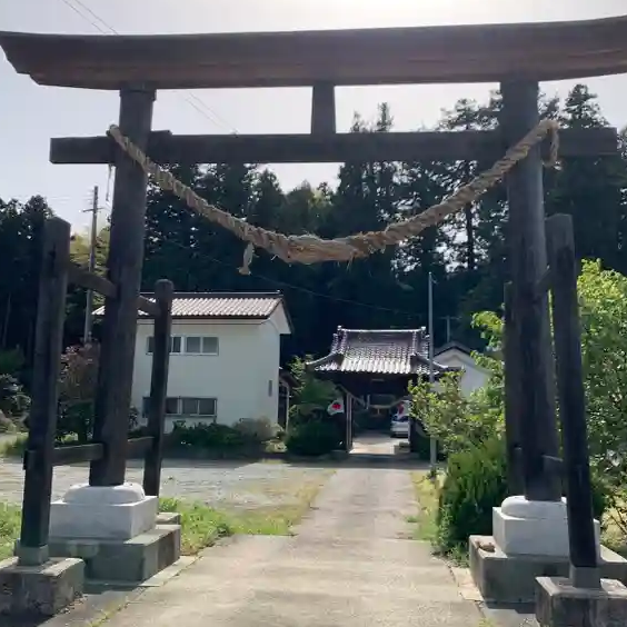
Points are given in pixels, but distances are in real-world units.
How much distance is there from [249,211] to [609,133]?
4015 cm

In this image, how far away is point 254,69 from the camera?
19.1 ft

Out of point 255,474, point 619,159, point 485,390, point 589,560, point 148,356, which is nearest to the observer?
point 589,560

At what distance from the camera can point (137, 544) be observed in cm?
519

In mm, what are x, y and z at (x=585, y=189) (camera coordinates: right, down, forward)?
(13469, -6140, 36773)

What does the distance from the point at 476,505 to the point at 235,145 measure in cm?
423

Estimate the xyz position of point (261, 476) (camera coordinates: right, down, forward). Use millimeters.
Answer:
(-1315, 4143, 18723)

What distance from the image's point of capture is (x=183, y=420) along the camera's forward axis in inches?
1068

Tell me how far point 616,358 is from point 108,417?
5.26 m

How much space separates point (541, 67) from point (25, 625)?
5.16 m

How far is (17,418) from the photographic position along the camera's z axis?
33.4 metres

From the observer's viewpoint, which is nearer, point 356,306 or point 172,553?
point 172,553

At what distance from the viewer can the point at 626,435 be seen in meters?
7.72

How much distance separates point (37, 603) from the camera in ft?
14.2

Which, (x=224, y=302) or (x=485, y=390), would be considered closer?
(x=485, y=390)

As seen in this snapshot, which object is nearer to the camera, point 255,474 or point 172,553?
point 172,553

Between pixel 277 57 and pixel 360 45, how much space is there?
2.13 feet

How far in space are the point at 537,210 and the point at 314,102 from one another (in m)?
1.94

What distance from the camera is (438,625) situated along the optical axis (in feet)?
14.1

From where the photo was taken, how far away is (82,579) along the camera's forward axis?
4.85m

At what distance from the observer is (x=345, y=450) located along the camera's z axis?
2511 centimetres

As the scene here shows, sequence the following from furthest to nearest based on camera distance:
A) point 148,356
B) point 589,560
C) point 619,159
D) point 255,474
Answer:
point 619,159, point 148,356, point 255,474, point 589,560

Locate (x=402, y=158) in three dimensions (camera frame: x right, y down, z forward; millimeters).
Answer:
(704, -1220, 5833)
